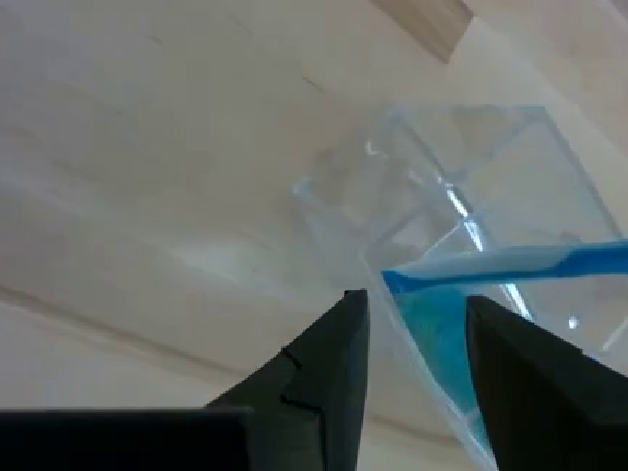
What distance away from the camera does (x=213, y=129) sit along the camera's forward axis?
6.39 inches

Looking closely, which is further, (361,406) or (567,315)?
(567,315)

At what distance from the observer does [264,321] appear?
0.19 m

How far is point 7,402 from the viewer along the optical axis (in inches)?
6.75

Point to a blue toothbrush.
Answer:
(604, 260)

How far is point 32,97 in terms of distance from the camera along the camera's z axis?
5.86 inches

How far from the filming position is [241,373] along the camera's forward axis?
0.19 meters

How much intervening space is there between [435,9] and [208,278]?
5.10 inches

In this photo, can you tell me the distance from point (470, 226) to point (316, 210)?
0.226 ft

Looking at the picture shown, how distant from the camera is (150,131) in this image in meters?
0.16

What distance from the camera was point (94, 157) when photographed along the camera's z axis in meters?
0.16

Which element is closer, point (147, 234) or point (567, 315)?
point (147, 234)

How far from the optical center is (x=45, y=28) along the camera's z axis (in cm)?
14.5

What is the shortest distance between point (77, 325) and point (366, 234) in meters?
0.11

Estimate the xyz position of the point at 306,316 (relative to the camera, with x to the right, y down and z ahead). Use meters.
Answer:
(-0.002, 0.032, 0.190)

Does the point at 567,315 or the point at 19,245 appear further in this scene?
the point at 567,315

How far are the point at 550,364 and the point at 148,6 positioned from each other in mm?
148

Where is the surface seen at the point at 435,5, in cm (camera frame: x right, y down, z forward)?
(4.5, -8.5, 16.8)
